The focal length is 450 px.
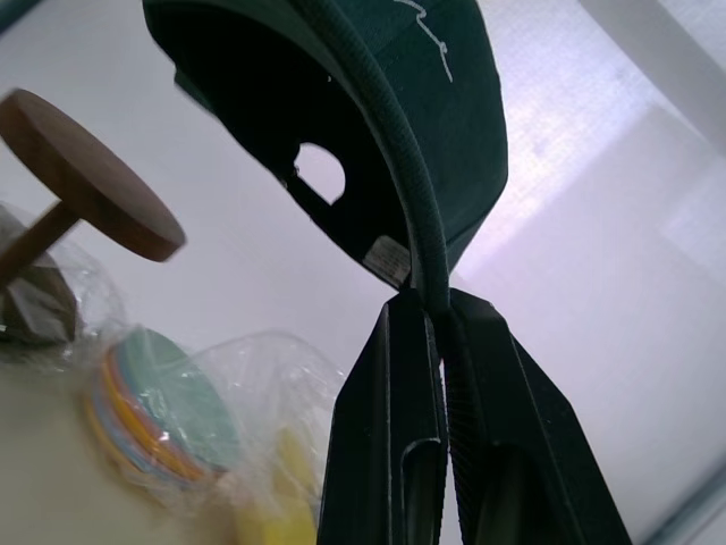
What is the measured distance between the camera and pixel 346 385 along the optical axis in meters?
0.073

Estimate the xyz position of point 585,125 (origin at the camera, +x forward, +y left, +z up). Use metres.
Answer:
(0.655, -0.337, 0.216)

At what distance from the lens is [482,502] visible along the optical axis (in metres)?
0.063

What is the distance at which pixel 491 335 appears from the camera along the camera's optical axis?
0.075 m

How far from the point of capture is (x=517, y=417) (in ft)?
0.202

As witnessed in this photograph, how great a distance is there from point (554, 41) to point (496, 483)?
0.729 m

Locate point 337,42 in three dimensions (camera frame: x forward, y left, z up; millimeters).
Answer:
(73, 3, 38)

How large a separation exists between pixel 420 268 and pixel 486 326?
1.7 centimetres

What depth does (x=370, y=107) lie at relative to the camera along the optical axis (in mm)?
77

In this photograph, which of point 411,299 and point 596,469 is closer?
point 596,469

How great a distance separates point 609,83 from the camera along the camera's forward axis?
0.649 m

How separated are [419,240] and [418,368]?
0.082 feet

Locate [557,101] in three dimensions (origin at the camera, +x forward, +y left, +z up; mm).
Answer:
(648, -292, 249)

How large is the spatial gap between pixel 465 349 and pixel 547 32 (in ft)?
2.338

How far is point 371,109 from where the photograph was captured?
0.077 meters

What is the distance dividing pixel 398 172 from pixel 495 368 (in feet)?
0.122

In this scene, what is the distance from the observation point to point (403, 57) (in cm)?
10.3

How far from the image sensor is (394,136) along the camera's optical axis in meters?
0.078
